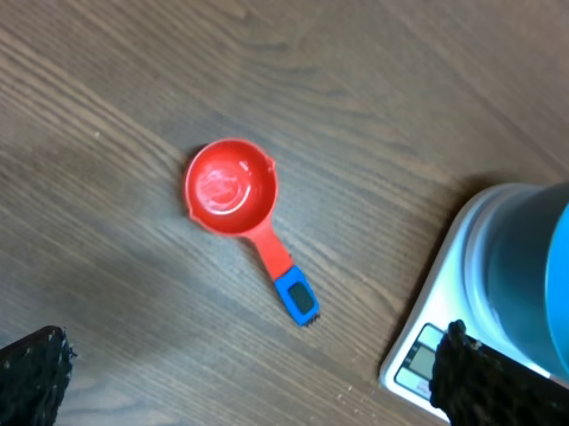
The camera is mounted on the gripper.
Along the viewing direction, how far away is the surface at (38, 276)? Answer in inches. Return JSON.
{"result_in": 9}

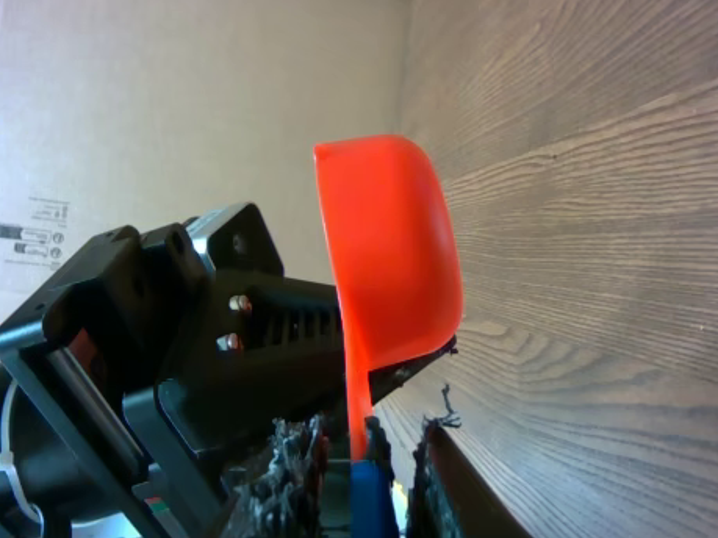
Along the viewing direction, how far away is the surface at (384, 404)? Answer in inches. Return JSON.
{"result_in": 33}

